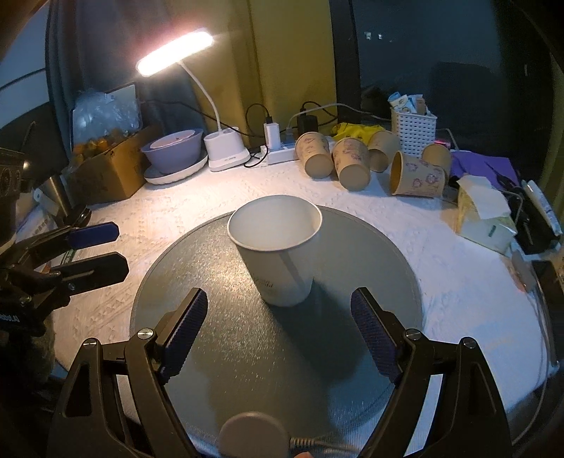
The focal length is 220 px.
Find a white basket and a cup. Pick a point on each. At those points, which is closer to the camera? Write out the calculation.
White basket: at (412, 130), depth ≈ 36.5 cm
Cup: at (278, 250), depth ≈ 13.3 cm
Depths: 13.3 < 36.5
Closer to the camera: cup
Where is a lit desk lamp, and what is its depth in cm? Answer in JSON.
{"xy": [218, 148], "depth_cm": 48.3}
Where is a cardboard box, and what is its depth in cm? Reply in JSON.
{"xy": [105, 169], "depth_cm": 36.4}
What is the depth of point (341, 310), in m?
0.180
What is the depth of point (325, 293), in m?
0.197
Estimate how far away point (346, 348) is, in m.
0.151
